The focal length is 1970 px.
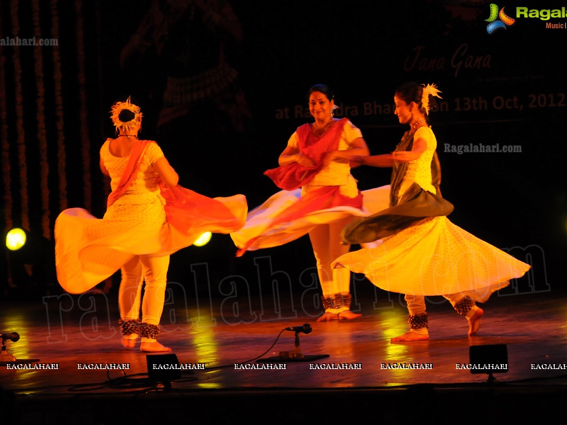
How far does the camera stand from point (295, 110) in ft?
59.4

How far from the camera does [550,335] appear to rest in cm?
1174

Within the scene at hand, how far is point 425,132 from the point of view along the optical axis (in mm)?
11780

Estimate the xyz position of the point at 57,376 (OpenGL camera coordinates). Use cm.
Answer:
(-115, -84, -1005)

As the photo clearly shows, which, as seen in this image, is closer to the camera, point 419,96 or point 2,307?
point 419,96

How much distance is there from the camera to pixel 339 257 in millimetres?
11775

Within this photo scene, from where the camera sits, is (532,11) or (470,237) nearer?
(470,237)

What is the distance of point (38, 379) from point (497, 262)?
316 centimetres

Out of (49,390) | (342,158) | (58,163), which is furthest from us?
(58,163)

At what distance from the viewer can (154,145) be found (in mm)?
11742

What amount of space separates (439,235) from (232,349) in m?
1.40

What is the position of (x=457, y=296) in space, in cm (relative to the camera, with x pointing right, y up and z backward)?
(105, -51, -1183)

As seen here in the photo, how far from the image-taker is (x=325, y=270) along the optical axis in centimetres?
1476

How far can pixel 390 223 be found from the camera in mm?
11859

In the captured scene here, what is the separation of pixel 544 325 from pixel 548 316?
103 centimetres

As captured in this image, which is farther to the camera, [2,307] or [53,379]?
[2,307]

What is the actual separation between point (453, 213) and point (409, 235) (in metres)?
6.94

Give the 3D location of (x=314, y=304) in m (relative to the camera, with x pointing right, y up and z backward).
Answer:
(0.27, -0.80, -17.14)

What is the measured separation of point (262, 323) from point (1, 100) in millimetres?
6736

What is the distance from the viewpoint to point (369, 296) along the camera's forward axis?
1822 cm

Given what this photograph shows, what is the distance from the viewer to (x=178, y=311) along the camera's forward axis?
55.3 ft

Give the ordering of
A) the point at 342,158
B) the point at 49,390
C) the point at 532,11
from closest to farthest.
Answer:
1. the point at 49,390
2. the point at 342,158
3. the point at 532,11

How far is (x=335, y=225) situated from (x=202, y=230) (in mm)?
2559
